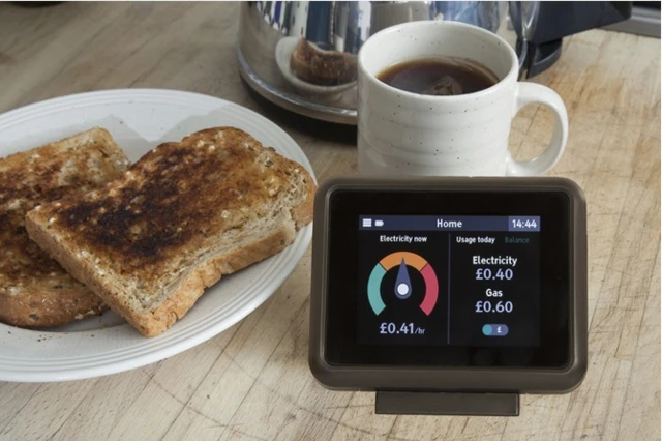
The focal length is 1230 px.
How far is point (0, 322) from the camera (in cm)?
61.2
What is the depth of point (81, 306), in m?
0.623
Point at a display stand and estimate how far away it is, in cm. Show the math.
Location: (447, 404)
Edge pixels: (375, 403), (518, 405)
Apparent span = sqrt((518 - 375)^2 + (405 - 403)^2) = 143 px
Actual span: about 6.4 cm
Depth = focal length * actual span / apparent span = 1230 * 6.4 / 143 = 55.0 cm
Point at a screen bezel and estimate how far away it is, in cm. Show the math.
Location: (452, 205)
Edge pixels: (328, 275), (570, 282)
Apparent span = sqrt((570 - 328)^2 + (282 - 275)^2) = 242 px
Actual span: about 10.8 cm
Depth = focal length * actual span / apparent span = 1230 * 10.8 / 242 = 54.9 cm
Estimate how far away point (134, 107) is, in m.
0.739
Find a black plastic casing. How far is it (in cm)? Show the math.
Location: (463, 373)
Edge pixels: (310, 304), (585, 294)
Apparent span = sqrt((585 - 310)^2 + (304 - 294)^2) = 275 px
Actual span: about 12.2 cm
Depth = focal length * actual span / apparent span = 1230 * 12.2 / 275 = 54.6 cm
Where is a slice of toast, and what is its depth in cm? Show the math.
Location: (177, 223)
Edge pixels: (63, 266), (309, 175)
Apparent span = sqrt((309 - 63)^2 + (266 - 175)^2) = 262 px
Actual span: about 13.6 cm
Depth = focal length * actual span / apparent span = 1230 * 13.6 / 262 = 63.8 cm
